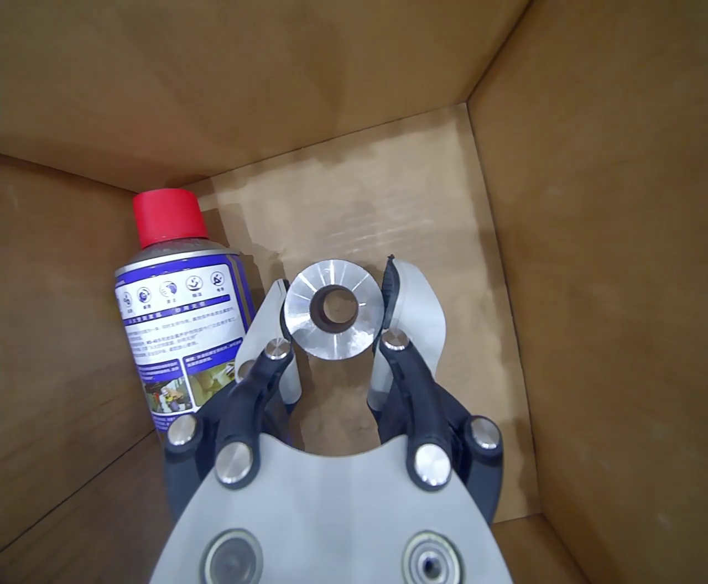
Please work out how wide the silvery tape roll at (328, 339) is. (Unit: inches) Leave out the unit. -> 1.6
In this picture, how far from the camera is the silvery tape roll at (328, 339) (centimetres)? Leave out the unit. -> 10.9
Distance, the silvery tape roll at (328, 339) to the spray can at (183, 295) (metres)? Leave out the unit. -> 0.067
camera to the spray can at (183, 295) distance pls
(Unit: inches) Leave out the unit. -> 4.6
